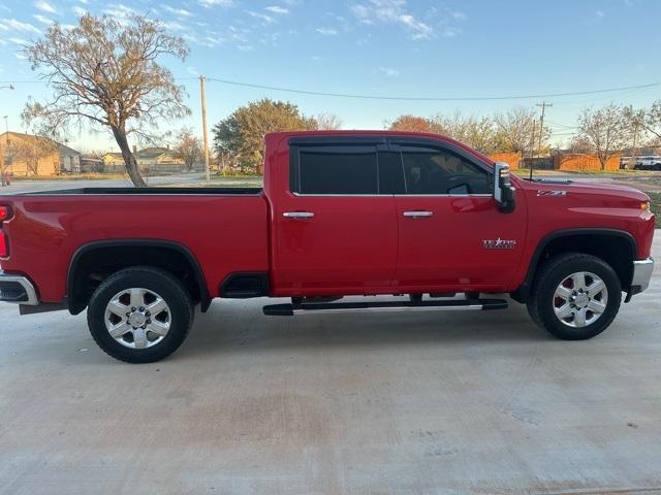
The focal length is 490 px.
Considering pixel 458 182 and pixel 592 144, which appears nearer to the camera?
pixel 458 182

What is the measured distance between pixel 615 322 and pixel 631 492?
122 inches

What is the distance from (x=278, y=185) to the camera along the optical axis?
167 inches

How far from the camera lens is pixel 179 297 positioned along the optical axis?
4133 millimetres

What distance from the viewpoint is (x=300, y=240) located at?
420cm

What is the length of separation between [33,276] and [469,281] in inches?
147

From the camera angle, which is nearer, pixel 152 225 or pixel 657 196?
pixel 152 225

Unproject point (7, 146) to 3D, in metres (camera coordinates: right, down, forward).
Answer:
(-44.75, -13.96, 68.31)

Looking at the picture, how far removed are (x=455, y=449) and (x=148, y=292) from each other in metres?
2.71

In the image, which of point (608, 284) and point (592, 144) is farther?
point (592, 144)

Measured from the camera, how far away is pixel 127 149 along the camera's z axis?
24672mm

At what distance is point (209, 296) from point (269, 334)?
0.93 m

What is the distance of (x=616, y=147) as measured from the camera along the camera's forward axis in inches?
2164

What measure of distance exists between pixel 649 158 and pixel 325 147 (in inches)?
2521

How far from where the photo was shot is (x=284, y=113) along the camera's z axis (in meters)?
46.6

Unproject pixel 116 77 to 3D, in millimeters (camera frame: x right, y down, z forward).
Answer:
(-10146, -8044, 23328)

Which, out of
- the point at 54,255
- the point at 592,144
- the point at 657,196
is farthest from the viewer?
the point at 592,144

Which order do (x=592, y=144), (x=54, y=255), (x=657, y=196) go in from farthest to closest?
(x=592, y=144) → (x=657, y=196) → (x=54, y=255)

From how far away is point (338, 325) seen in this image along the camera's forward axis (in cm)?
522

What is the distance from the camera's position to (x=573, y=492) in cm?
255

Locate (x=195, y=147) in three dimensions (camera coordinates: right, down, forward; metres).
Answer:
(-20.21, -14.94, 73.88)

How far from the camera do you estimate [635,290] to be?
15.3 feet

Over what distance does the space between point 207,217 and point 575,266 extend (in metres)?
3.31
